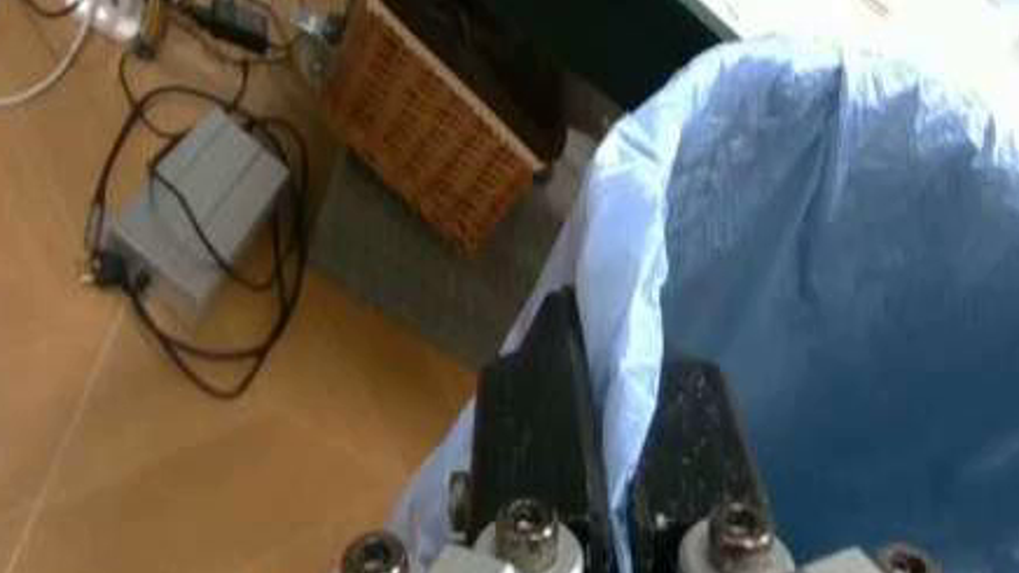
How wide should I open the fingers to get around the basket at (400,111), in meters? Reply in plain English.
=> The true width of the basket at (400,111) is 0.172 meters.
